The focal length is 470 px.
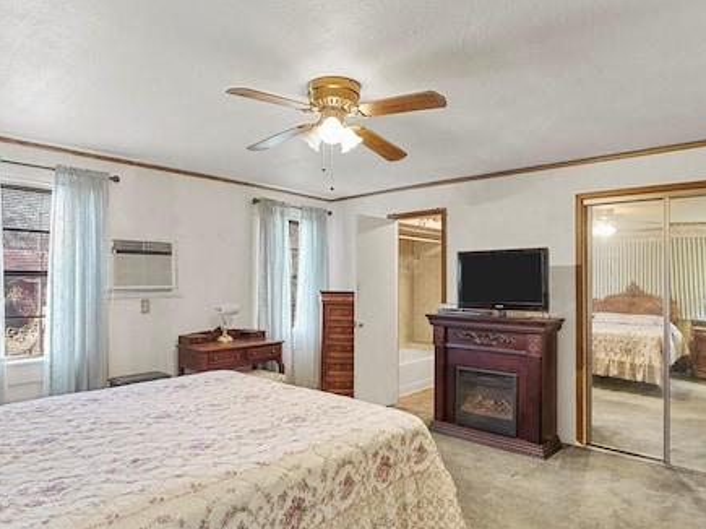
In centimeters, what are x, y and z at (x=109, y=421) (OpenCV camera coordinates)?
(-111, 71, 209)

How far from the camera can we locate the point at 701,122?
3132mm

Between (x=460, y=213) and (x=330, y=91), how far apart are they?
2.74m

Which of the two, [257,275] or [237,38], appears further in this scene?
[257,275]

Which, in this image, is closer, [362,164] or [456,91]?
[456,91]

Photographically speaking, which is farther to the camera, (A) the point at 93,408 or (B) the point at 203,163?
(B) the point at 203,163

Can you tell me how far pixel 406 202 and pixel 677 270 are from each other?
2.55 metres

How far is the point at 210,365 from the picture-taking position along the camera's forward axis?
158 inches

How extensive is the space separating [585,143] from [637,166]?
1.86 feet

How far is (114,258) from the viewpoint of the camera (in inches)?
154

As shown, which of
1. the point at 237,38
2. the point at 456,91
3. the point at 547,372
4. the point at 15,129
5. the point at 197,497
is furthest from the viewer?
the point at 547,372

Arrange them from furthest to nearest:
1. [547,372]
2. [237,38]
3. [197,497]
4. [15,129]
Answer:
[547,372], [15,129], [237,38], [197,497]

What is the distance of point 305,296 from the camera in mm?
5386

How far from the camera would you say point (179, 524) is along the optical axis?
127 cm

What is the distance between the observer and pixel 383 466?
1917 mm

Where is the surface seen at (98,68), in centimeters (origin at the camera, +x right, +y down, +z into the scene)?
(-124, -95, 229)

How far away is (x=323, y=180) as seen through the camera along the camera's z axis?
488cm

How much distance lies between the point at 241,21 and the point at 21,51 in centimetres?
106

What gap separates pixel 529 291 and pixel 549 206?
0.78 metres

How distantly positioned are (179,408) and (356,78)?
1871 millimetres

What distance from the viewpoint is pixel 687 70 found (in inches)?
93.9

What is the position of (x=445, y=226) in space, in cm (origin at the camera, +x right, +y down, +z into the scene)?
(93, -38, 489)

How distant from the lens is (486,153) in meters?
3.87
